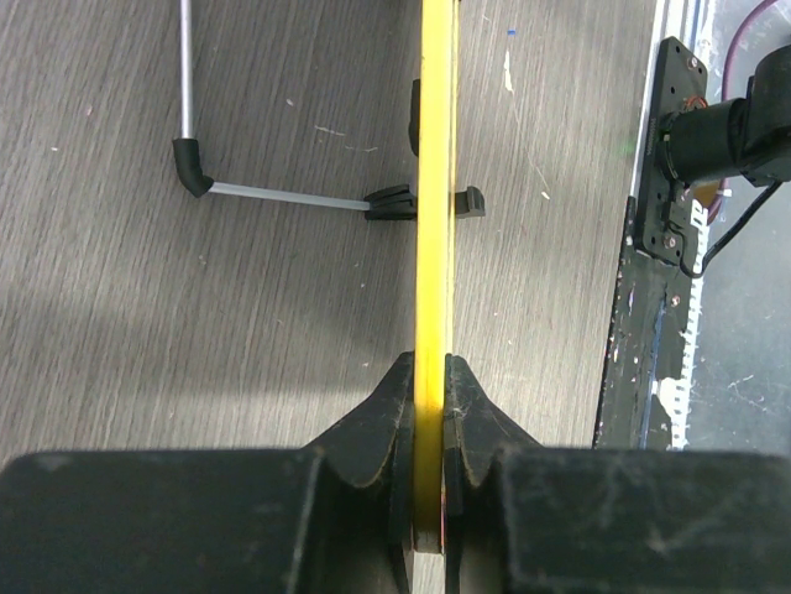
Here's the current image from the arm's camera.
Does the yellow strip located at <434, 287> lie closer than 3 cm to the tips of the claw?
No
